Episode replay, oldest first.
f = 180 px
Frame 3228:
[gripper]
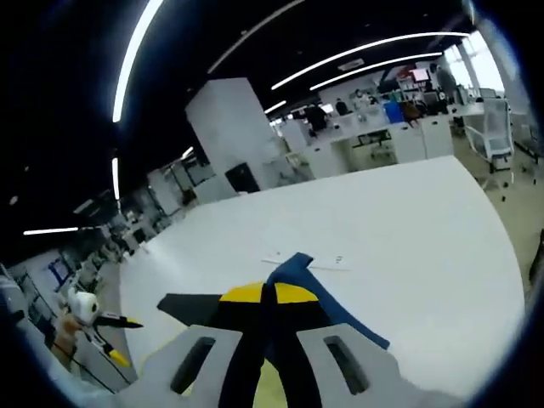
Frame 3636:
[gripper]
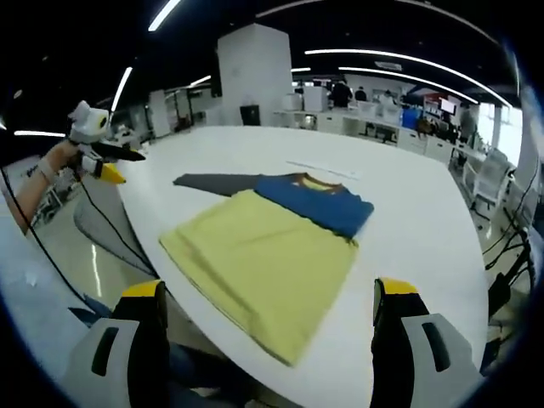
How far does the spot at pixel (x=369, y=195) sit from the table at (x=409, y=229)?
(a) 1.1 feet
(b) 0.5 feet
b
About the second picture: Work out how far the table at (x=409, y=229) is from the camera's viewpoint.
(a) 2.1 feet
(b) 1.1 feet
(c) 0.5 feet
b
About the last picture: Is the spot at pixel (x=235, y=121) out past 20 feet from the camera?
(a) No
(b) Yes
a
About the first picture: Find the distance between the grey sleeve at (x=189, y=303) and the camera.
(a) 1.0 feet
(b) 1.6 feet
b
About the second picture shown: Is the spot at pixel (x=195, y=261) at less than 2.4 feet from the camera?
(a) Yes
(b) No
a
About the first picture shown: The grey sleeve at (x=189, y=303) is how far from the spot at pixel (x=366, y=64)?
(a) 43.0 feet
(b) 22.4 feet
b
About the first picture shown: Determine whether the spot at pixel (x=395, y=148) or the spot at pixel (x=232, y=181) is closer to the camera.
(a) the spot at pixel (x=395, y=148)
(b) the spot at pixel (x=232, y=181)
a
